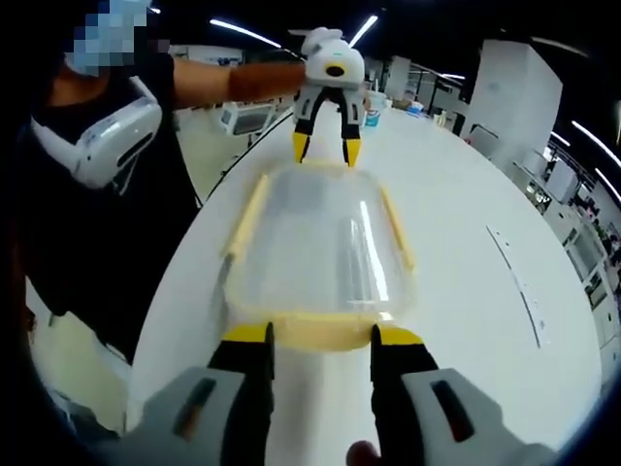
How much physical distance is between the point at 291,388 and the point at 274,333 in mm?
83

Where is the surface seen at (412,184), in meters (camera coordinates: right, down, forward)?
(0.211, -0.118, 0.428)

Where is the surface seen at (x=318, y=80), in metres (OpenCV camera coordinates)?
(-0.004, -0.213, 0.219)

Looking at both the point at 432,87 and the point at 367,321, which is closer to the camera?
the point at 367,321

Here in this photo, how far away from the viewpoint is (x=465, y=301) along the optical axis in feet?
0.723

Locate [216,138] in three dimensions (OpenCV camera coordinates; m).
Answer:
(-1.550, -1.448, 2.491)

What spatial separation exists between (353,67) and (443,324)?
335mm

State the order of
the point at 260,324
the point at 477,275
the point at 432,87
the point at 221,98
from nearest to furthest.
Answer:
the point at 260,324 < the point at 477,275 < the point at 221,98 < the point at 432,87

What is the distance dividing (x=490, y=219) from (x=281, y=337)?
0.528 meters

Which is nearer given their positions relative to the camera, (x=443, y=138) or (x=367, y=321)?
(x=367, y=321)

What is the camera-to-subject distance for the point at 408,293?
223mm

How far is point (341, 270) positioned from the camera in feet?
0.743

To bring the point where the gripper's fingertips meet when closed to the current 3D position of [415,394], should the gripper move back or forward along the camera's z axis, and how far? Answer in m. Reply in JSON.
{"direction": "back", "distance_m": 0.082}

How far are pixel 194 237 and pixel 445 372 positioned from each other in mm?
308

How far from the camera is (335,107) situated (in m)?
1.072

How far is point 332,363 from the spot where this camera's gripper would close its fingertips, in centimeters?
7.4

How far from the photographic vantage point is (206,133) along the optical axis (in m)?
2.673

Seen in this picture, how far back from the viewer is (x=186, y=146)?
232.2 cm

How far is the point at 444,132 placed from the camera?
1145 millimetres

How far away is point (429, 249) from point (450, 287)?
73 millimetres

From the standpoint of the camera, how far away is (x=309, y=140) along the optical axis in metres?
0.257

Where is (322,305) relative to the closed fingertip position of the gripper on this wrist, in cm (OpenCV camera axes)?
(-1.0, 1.4, 6.9)

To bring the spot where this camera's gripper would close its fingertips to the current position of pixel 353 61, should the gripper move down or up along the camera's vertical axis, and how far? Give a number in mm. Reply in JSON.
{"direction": "up", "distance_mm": 270}

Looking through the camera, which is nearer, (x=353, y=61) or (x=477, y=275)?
(x=353, y=61)

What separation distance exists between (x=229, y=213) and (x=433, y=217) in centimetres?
35.9

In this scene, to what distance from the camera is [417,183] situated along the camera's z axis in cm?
44.0

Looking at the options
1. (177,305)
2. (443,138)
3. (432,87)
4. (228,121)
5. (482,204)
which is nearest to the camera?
(177,305)
